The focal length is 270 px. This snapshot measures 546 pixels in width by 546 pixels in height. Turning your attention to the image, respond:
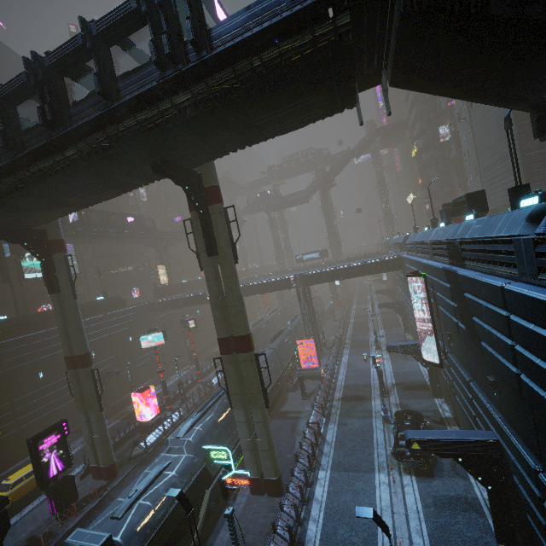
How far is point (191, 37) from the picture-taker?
8.79 m

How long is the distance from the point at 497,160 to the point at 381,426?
97.9ft

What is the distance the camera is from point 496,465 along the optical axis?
11430 millimetres

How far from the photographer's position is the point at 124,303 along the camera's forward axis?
1662 inches

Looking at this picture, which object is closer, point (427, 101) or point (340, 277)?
point (340, 277)

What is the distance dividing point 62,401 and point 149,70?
36519 millimetres

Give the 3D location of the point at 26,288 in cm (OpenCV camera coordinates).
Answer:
(-3548, 227, 3922)

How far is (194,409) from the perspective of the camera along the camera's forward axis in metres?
30.3

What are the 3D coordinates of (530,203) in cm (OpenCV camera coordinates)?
(916, -248, 973)

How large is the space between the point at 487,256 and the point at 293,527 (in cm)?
1618

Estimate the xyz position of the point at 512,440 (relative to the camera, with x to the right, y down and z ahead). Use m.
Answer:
(8.79, 6.16, 10.03)

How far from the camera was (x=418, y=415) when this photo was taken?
20188mm

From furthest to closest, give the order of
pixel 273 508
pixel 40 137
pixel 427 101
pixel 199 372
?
pixel 427 101
pixel 199 372
pixel 273 508
pixel 40 137

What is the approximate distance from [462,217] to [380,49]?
16469 millimetres

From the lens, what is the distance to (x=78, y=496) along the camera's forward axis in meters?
19.4

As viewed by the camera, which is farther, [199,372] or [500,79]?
[199,372]

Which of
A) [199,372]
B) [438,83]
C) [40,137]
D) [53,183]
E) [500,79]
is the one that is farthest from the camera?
[199,372]

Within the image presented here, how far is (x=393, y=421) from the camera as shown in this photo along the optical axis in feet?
68.0

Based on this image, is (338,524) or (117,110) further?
(338,524)

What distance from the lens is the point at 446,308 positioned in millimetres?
15789

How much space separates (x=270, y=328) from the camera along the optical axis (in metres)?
48.8

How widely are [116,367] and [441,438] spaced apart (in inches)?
1572

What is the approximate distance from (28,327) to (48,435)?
17.2 metres
